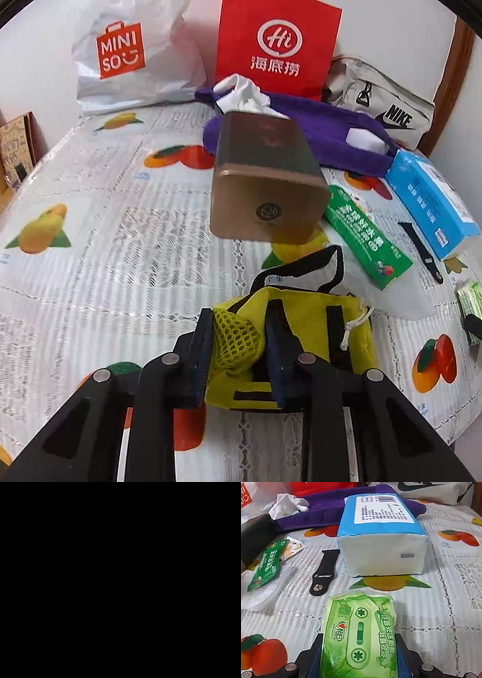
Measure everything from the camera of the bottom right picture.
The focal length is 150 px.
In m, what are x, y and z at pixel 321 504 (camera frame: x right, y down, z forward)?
(-0.119, -0.235, 0.421)

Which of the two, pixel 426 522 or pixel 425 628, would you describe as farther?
pixel 426 522

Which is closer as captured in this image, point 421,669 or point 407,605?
point 421,669

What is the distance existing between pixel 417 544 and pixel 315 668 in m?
0.14

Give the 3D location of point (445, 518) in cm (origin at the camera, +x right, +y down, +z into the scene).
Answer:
(19.6, -14.8, 30.3)

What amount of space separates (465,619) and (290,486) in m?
0.65

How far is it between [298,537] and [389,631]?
0.846 feet

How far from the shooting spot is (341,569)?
0.628 ft

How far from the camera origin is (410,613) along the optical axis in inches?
5.37

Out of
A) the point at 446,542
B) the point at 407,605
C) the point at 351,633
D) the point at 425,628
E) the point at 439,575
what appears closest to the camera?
the point at 351,633

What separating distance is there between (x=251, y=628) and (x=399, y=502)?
0.26 meters

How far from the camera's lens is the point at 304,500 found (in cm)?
39.6

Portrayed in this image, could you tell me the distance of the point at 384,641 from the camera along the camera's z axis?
0.10 m

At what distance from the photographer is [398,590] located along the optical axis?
0.16m

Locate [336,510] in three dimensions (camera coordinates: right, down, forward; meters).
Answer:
(-0.048, -0.135, 0.272)

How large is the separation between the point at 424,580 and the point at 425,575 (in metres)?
0.01

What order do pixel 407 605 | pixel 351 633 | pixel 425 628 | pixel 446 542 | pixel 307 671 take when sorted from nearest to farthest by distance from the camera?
1. pixel 307 671
2. pixel 351 633
3. pixel 425 628
4. pixel 407 605
5. pixel 446 542

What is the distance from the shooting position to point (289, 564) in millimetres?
216

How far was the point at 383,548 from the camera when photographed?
0.15 meters

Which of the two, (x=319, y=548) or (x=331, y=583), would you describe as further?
(x=319, y=548)

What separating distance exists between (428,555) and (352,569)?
10.8cm

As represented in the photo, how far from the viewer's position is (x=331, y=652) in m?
0.09

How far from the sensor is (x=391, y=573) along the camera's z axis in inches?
6.90
